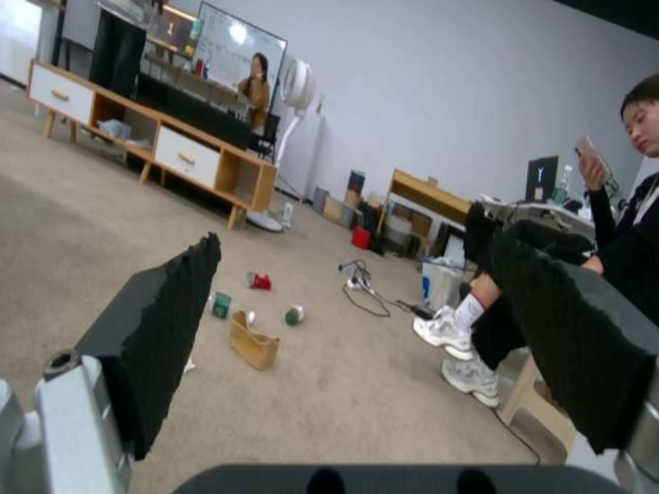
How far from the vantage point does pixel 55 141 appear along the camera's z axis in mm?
2325

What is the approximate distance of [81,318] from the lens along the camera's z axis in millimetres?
890

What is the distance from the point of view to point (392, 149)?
16.250 ft

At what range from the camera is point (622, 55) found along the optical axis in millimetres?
4638

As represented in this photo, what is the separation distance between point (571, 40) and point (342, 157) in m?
3.406

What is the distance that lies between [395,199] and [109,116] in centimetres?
347.4

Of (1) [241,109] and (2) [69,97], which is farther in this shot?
(1) [241,109]

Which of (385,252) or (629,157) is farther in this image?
(629,157)

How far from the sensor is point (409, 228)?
410.7 centimetres

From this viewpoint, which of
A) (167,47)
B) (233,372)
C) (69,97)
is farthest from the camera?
(167,47)

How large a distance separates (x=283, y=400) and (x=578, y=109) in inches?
219.31

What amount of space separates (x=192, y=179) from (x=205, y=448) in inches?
70.22

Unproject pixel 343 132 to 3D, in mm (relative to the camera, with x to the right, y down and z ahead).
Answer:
(175, -1288, 4977)

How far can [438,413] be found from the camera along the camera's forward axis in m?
1.227

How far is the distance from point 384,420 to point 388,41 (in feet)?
15.186

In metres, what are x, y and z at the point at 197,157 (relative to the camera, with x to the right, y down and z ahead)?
(-0.893, -0.447, 2.208)

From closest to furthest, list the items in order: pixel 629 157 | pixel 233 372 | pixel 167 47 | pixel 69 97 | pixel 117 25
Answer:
1. pixel 233 372
2. pixel 69 97
3. pixel 117 25
4. pixel 167 47
5. pixel 629 157

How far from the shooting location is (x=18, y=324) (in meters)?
0.783

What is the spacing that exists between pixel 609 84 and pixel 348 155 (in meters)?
3.725

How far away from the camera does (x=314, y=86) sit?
102.26 inches

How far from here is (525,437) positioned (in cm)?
131.2

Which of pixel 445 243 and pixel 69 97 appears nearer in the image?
pixel 69 97

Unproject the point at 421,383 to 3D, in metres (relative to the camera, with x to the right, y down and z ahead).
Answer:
(0.372, 0.425, 1.388)
